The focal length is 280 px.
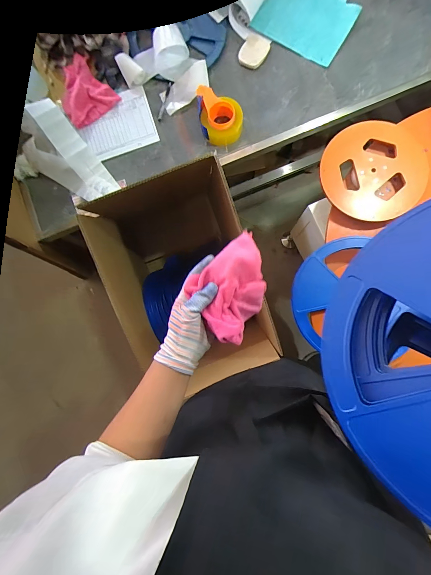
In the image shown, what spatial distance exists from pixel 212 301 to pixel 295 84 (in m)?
0.880

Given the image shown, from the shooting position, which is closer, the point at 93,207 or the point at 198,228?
the point at 93,207

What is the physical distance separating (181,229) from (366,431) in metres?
1.182

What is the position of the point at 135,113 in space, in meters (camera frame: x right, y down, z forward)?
(-0.275, -0.595, 0.949)

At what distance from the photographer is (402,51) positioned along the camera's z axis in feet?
2.809

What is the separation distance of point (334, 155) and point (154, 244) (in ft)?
2.532

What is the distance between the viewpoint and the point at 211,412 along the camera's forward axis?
494 mm

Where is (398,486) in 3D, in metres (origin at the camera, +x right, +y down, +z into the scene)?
(0.181, 0.196, 0.274)

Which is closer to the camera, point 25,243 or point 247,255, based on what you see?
point 247,255

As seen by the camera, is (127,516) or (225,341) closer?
(127,516)

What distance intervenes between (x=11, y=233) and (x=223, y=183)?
0.637 meters

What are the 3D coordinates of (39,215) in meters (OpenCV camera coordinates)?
(-0.658, -0.271, 1.036)

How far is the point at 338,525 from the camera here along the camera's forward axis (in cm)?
21.2

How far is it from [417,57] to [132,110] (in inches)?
36.03

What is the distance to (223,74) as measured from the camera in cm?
90.9

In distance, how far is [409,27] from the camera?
86.1 cm

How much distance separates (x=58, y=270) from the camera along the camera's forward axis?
142.6 centimetres

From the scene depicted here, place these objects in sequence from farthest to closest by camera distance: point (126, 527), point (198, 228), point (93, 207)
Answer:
1. point (198, 228)
2. point (93, 207)
3. point (126, 527)

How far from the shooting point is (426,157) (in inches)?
29.02

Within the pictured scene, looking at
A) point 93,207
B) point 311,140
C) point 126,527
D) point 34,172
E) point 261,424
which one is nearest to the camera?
point 126,527

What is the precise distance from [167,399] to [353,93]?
3.402ft

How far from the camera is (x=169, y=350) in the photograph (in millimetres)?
399

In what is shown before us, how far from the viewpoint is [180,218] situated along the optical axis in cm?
133.5
